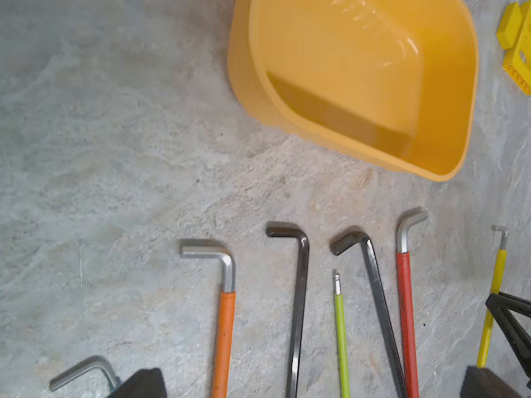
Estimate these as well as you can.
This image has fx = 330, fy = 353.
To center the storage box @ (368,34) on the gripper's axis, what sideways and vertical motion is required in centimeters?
Shift it 5.2 centimeters to the right and 7.1 centimeters up.
